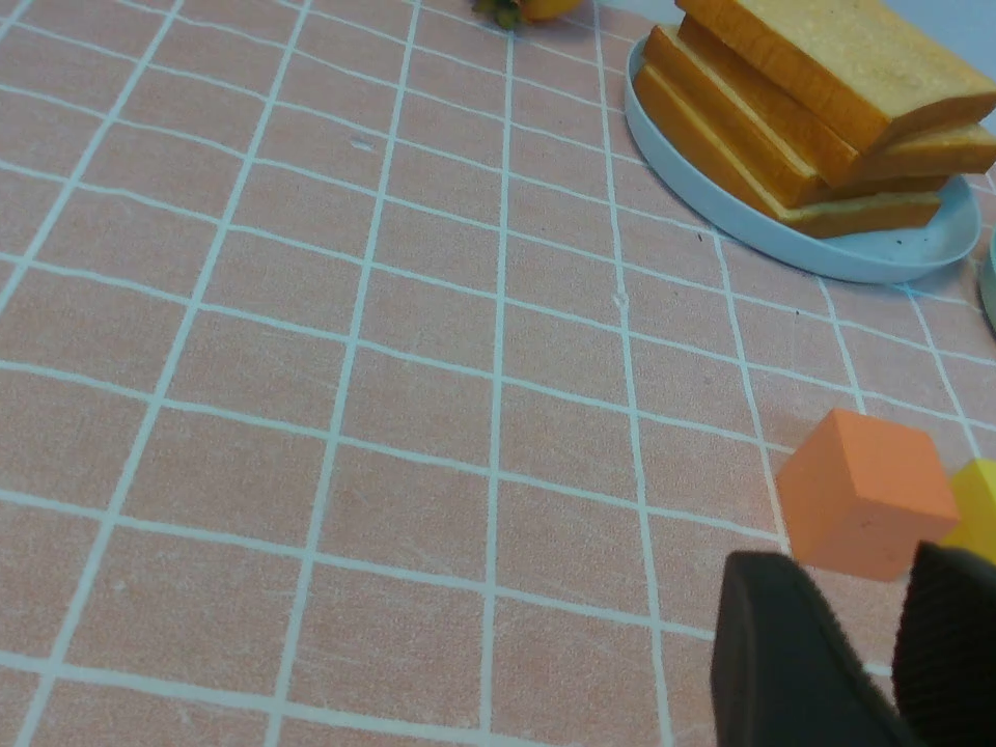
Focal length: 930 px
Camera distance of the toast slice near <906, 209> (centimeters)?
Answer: 44.2
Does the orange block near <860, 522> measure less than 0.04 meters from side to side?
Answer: No
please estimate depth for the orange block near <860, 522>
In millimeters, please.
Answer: 287
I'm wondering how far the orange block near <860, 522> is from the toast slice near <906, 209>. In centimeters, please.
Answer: 21.6
